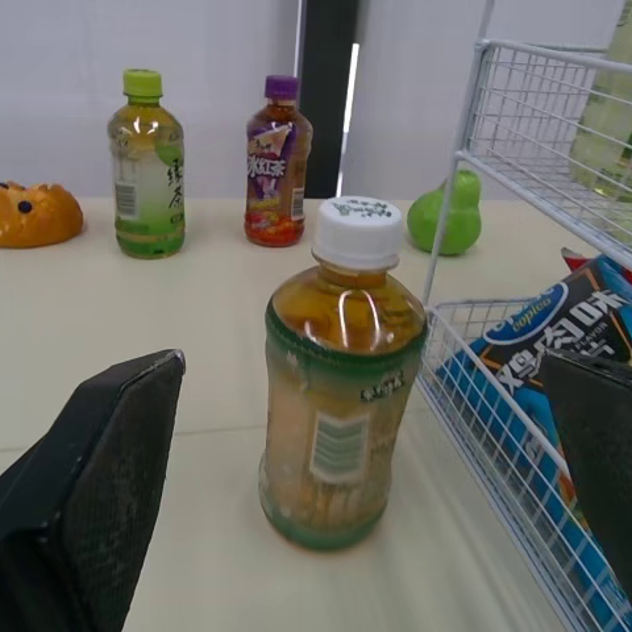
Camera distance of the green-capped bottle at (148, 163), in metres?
0.431 metres.

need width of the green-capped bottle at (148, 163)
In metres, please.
0.059 metres.

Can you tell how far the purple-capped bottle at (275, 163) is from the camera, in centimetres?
47.6 centimetres.

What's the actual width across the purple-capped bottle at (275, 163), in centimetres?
5.6 centimetres.

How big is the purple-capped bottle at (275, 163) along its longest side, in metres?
0.156 metres.

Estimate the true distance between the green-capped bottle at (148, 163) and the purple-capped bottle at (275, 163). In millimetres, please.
113 millimetres.

